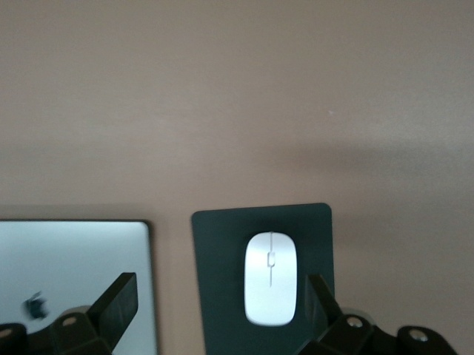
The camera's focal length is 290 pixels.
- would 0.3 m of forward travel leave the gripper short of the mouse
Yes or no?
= No.
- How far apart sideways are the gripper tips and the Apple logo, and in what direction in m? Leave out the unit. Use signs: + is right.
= -0.245
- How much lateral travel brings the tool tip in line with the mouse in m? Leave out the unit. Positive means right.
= 0.046
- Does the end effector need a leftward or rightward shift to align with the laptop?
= left
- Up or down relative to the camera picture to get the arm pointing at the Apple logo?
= down
